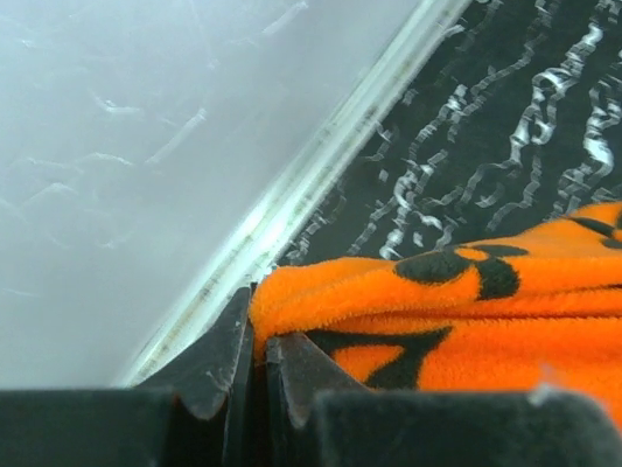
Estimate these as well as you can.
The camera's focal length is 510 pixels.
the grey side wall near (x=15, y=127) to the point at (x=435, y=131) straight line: 0.357 m
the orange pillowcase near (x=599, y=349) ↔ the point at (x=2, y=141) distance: 0.271 m
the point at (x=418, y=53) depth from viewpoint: 0.509 m
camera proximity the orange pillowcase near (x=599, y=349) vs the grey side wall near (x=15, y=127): the orange pillowcase
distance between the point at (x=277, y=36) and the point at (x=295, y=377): 0.343 m
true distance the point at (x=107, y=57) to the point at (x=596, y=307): 0.252 m
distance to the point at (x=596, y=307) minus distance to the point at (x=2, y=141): -0.067 m
